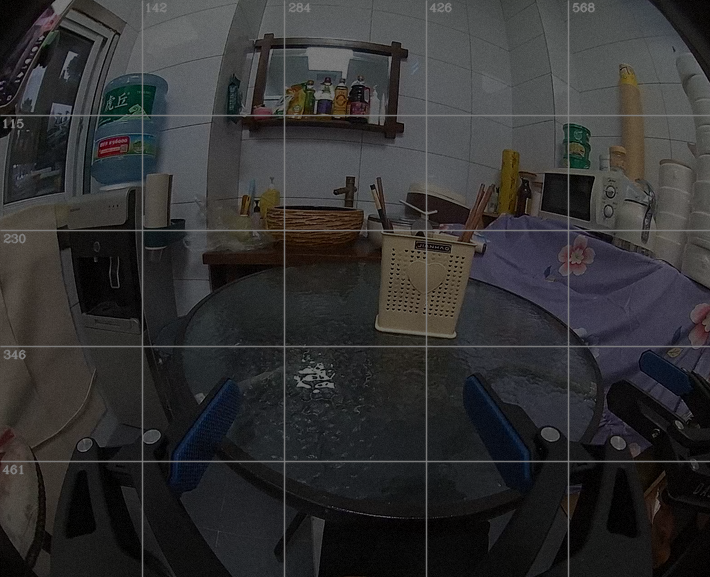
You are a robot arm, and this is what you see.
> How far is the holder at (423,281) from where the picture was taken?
roughly 16.0 inches
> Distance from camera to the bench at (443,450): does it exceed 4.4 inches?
yes
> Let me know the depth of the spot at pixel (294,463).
roughly 7.9 inches
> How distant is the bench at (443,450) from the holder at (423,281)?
roughly 9.7 inches
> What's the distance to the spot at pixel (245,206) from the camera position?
roughly 47.6 inches
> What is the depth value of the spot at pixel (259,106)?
roughly 41.2 inches
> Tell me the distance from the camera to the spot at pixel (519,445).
roughly 2.4 inches
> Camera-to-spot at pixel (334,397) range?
roughly 11.4 inches
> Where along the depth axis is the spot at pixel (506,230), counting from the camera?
roughly 45.0 inches
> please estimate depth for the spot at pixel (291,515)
roughly 25.9 inches
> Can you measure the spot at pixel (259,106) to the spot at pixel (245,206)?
roughly 19.4 inches
